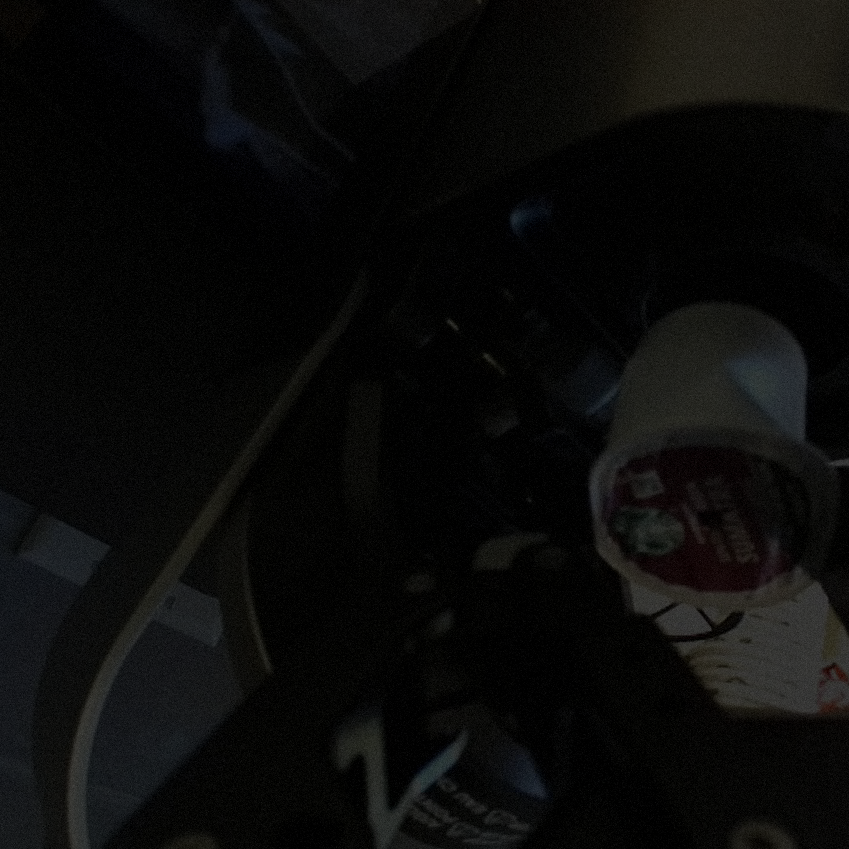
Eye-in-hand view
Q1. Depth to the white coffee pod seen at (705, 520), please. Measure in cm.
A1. 16.2

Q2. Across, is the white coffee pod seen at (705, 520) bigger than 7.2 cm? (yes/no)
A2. No.

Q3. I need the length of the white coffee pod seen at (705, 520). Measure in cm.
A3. 6.0

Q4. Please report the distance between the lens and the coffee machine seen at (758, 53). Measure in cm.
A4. 15.5

